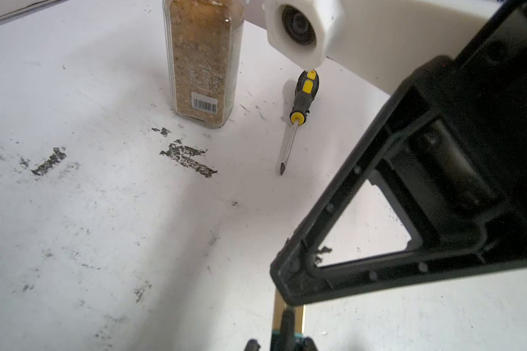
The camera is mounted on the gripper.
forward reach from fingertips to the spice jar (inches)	5.6
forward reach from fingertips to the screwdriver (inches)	9.6
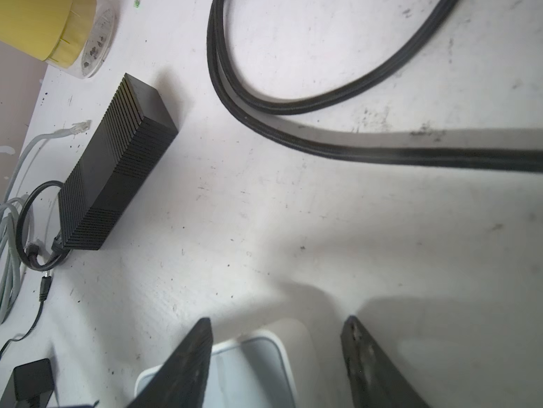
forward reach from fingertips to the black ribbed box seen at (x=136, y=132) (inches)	4.4
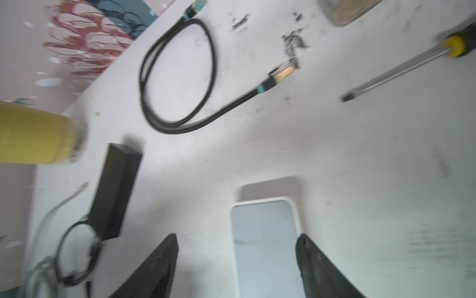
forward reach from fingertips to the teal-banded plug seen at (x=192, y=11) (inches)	10.9
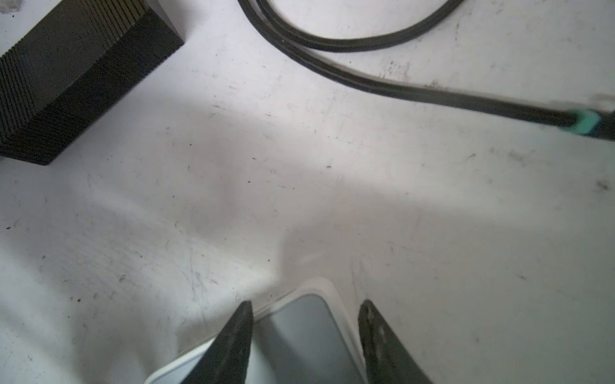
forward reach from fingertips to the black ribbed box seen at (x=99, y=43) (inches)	4.0
